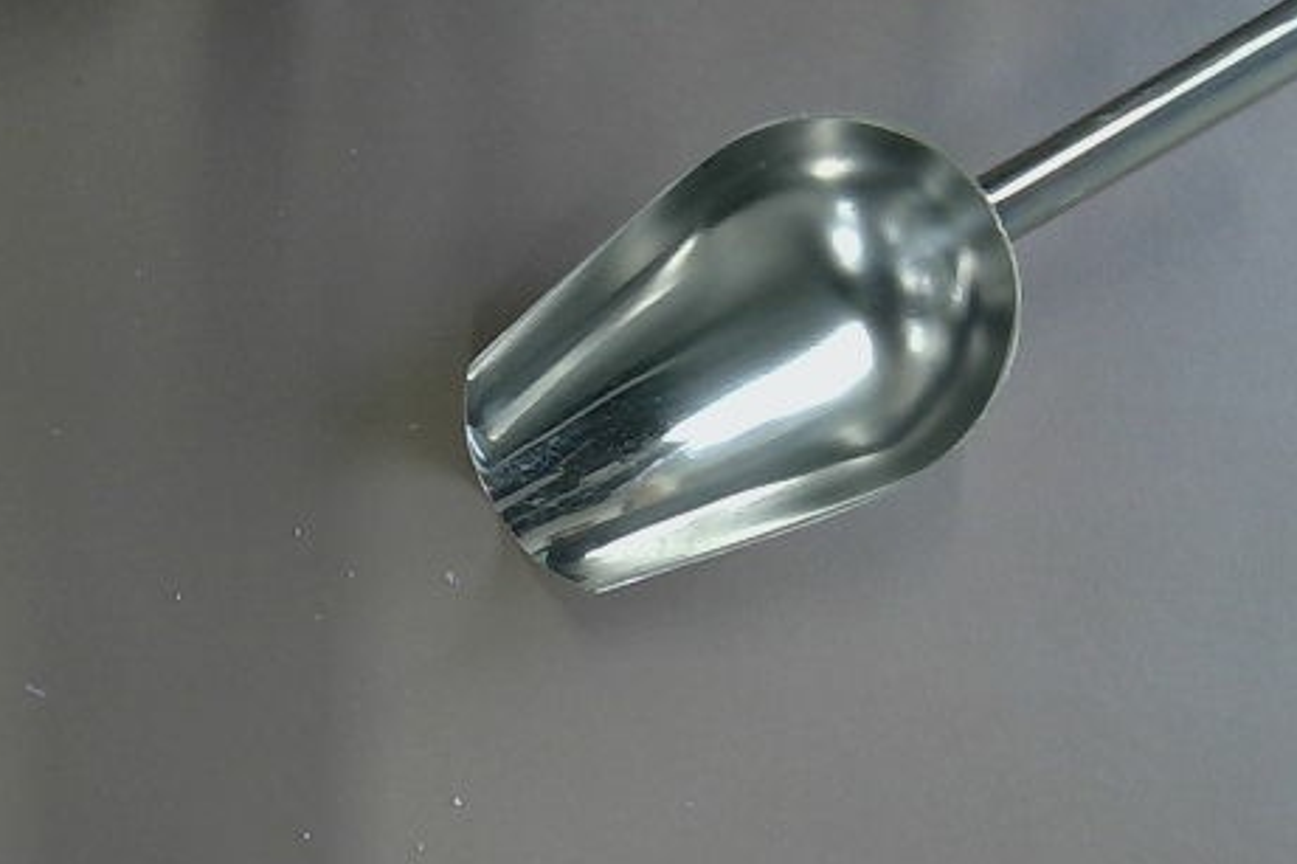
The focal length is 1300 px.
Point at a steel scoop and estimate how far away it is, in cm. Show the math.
Position in the image: (758, 358)
Edges: (813, 118), (1003, 376)
Size in pixels = sqrt((1003 - 813)^2 + (376 - 118)^2) = 320 px
Actual size: about 8.1 cm
Distance from the camera = focal length * actual size / size in pixels = 1300 * 8.1 / 320 = 32.9 cm
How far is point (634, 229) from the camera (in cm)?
33.8
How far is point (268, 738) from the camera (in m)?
0.360
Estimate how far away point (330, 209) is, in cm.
35.8
